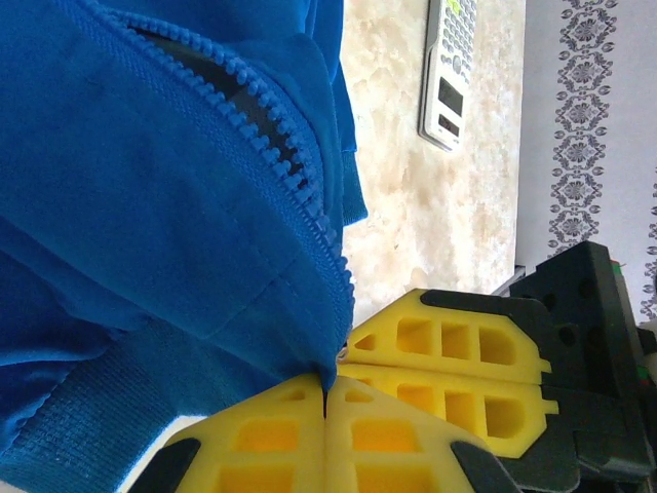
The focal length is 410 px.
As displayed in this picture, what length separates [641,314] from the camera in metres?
0.611

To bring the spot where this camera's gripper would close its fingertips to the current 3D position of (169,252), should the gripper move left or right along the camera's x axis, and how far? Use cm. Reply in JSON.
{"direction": "left", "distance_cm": 3.4}

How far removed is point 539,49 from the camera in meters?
0.630

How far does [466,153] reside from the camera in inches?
18.05

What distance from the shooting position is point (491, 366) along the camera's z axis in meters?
0.115

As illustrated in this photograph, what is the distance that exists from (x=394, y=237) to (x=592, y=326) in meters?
0.228

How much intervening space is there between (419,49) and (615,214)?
45.8cm

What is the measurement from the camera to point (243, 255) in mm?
82

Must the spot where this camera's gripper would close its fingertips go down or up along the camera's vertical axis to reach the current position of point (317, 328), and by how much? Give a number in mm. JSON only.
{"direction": "up", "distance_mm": 18}

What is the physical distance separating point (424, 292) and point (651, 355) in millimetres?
74

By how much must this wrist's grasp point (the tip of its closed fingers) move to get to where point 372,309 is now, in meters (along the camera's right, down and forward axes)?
(0.040, 0.014, 0.236)

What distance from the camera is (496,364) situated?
0.122 m

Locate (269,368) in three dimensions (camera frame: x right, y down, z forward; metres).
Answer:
(-0.012, 0.028, 0.095)

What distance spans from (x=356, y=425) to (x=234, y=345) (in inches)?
1.42

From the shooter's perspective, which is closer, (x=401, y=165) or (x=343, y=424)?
(x=343, y=424)

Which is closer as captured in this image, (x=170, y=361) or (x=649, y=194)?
(x=170, y=361)

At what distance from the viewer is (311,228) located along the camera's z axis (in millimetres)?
79

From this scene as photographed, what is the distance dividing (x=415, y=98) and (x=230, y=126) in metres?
0.317

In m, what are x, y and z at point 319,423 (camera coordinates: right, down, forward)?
(0.000, 0.030, 0.070)

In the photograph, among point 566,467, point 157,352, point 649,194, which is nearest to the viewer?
point 566,467

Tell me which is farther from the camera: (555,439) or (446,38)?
(446,38)

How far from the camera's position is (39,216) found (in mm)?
87

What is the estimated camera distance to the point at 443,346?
0.126m

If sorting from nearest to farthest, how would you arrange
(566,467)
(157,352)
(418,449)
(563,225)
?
(418,449), (566,467), (157,352), (563,225)

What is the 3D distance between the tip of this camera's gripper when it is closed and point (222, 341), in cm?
2.7

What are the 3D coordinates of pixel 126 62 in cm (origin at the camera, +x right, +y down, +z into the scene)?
(-3.5, -3.4, 7.2)

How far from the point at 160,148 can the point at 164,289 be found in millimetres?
32
